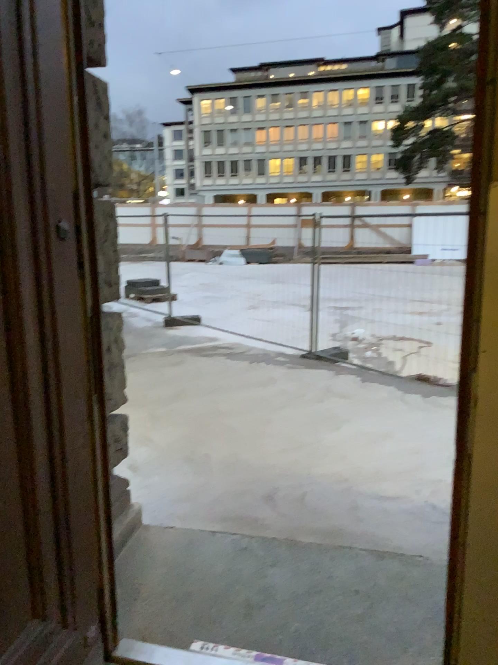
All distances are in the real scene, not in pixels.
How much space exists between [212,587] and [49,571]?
0.98m

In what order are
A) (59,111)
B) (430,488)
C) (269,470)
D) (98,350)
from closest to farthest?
(59,111) < (98,350) < (430,488) < (269,470)

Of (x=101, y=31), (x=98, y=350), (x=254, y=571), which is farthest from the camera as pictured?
(x=254, y=571)

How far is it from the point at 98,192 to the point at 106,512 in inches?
47.2

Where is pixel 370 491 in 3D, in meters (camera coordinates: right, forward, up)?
(0.71, 3.16, -0.95)

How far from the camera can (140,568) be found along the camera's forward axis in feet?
7.83

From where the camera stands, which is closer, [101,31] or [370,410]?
[101,31]

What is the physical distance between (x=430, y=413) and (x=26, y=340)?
395 centimetres

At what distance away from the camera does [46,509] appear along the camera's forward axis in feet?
4.74

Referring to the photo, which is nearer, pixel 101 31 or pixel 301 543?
pixel 101 31

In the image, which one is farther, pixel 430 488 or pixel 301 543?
pixel 430 488

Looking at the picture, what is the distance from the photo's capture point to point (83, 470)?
1663 millimetres

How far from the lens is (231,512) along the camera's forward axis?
290cm

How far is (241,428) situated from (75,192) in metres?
3.04

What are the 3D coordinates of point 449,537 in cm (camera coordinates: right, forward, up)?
(59, 161, -62)

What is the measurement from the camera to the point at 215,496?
3.10m

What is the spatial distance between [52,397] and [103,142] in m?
1.25

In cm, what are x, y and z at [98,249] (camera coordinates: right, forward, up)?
(-59, 219, 30)

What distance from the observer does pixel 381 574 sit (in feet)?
7.69

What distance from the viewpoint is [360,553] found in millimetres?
2506

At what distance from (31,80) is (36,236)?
364mm

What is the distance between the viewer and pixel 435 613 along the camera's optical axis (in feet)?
6.87

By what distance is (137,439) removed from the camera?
13.4 ft
